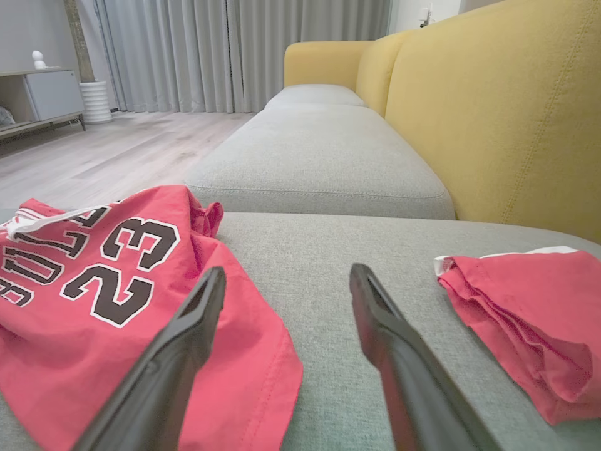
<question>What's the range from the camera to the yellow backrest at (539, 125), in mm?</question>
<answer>471 millimetres</answer>
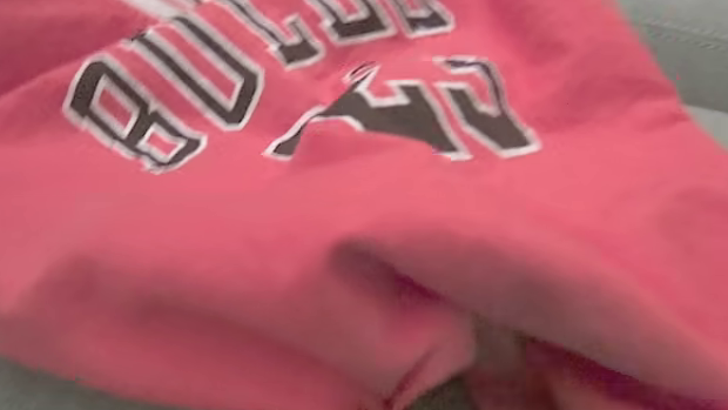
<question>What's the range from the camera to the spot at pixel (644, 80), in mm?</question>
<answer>187 millimetres</answer>
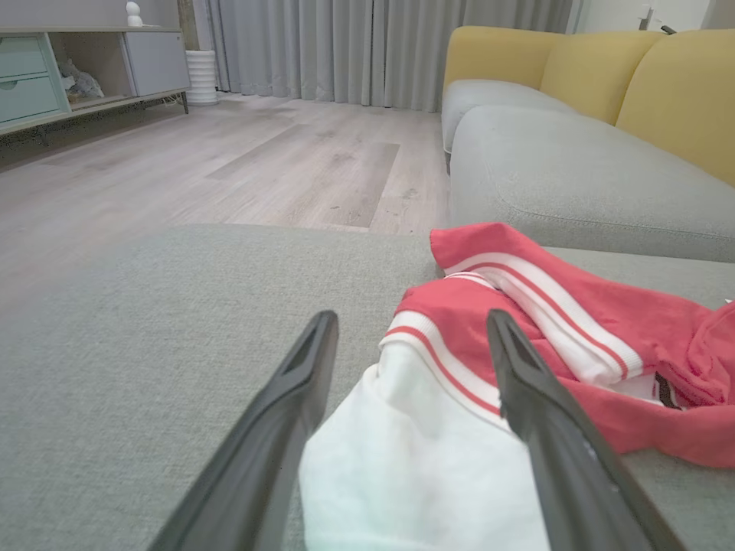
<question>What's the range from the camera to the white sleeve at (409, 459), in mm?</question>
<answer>141 millimetres</answer>
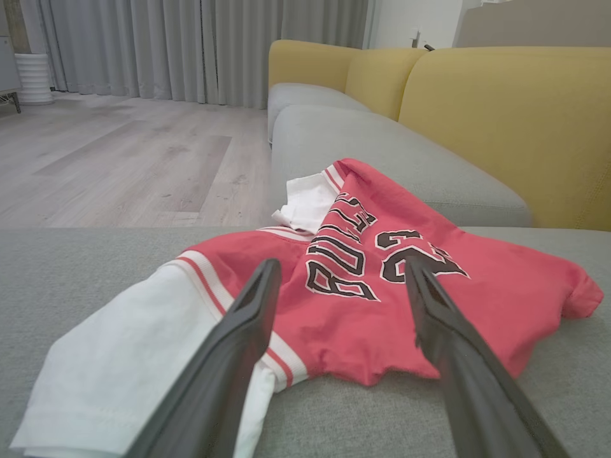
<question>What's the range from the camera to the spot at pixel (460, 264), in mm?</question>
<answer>275 millimetres</answer>
